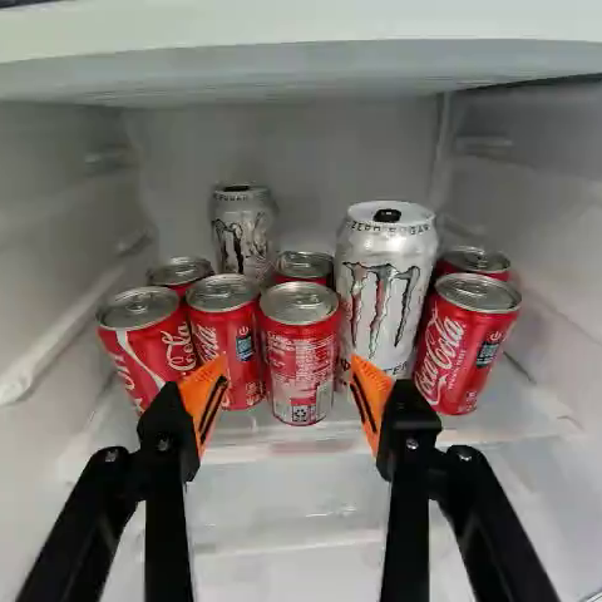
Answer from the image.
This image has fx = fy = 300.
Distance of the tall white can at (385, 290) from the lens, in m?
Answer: 0.206 meters
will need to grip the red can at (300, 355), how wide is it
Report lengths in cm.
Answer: 4.9 centimeters
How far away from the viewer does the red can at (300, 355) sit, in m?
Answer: 0.192 meters
